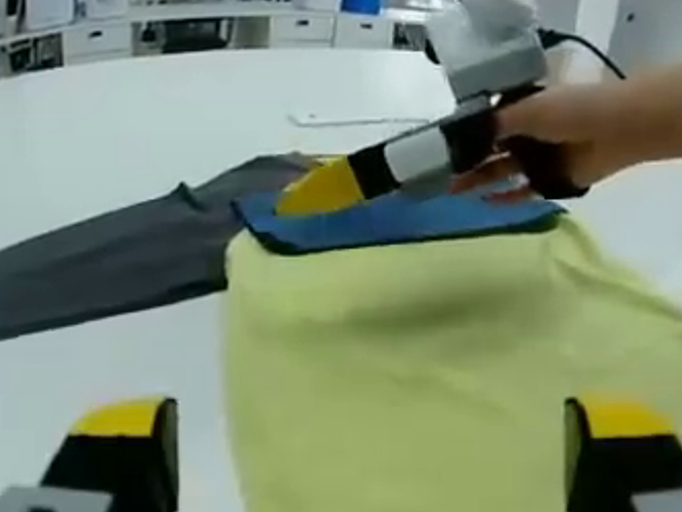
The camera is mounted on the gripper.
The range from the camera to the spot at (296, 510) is 17.0 cm.
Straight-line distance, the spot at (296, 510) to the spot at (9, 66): 349.5 cm.
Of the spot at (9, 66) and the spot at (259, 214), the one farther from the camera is the spot at (9, 66).
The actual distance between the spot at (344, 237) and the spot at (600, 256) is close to 23.8 cm.
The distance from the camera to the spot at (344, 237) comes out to 33.9 cm.
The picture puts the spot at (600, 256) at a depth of 35.0 cm.
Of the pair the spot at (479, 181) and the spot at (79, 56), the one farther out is the spot at (79, 56).
